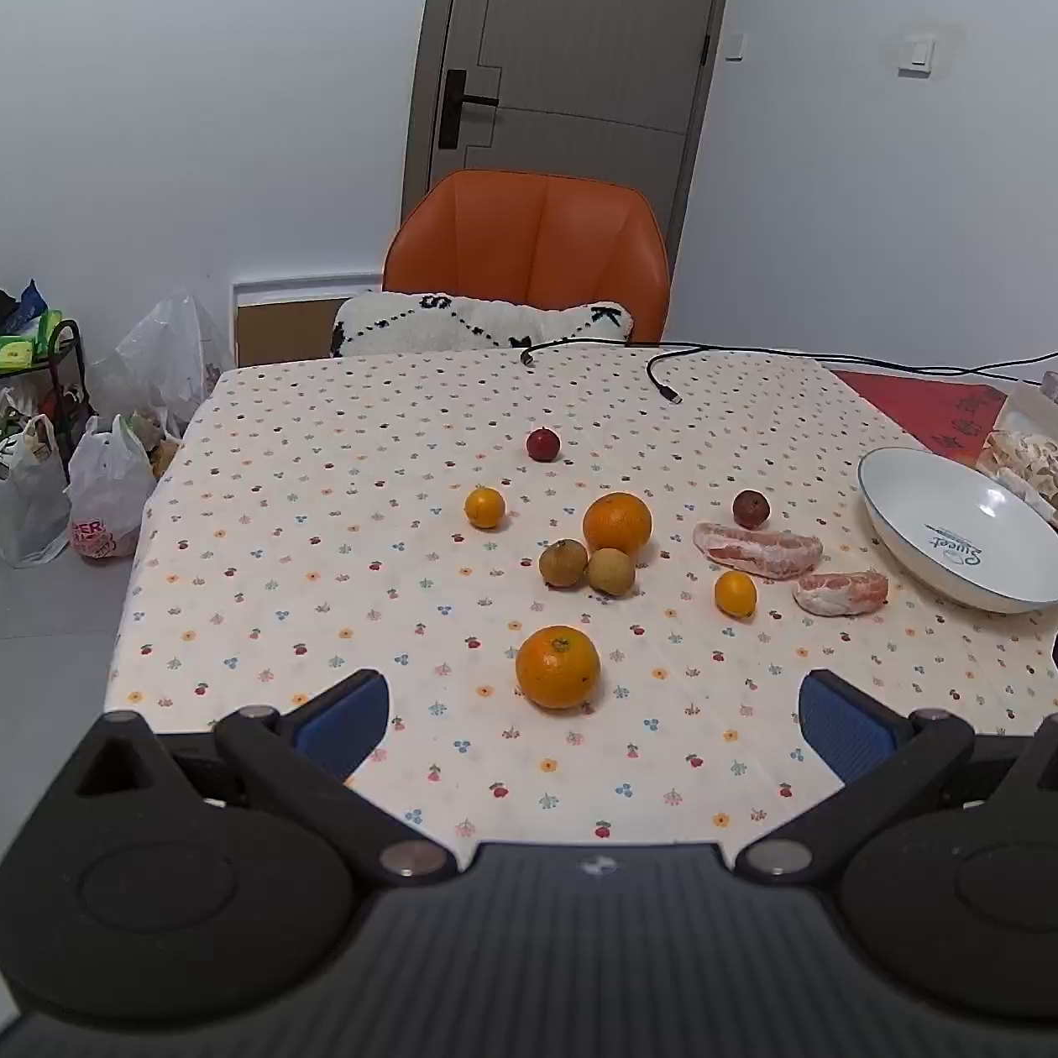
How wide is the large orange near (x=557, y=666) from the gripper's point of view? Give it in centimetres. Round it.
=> about 4 centimetres
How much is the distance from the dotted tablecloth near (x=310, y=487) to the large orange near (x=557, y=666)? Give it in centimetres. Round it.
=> about 24 centimetres
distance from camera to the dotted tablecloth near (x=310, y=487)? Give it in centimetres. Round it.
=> about 40 centimetres
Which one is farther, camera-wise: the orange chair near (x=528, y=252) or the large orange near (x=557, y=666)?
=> the orange chair
